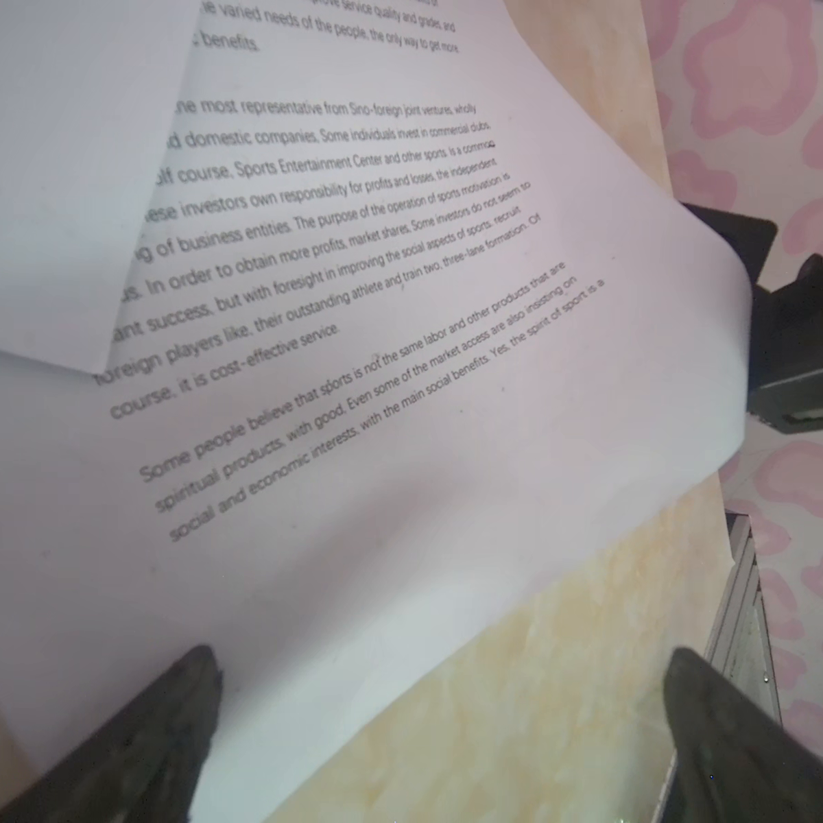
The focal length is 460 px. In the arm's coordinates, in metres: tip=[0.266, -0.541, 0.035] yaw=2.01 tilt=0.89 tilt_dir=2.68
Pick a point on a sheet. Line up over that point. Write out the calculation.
Sheet: pixel (422, 375)
Going straight down, the gripper lands at: (353, 633)
Offset right in the image ≈ 0.024 m
Offset up in the image ≈ 0.062 m
Image right, in the arm's axes = (cos(yaw), sin(yaw)) = (cos(2.01), sin(2.01)) = (-0.425, 0.905)
Image up, in the arm's axes = (-sin(yaw), cos(yaw)) = (-0.905, -0.425)
Move = offset right × image right + offset up × image up = 0.024 × (-0.425, 0.905) + 0.062 × (-0.905, -0.425) = (-0.066, -0.005) m
New position = tip + move = (0.266, -0.541) + (-0.066, -0.005) = (0.200, -0.546) m
Distance to move = √((-0.066)² + (-0.005)²) = 0.066 m
Already lined up (within 0.02 m)? 0.066 ≥ 0.02, so no
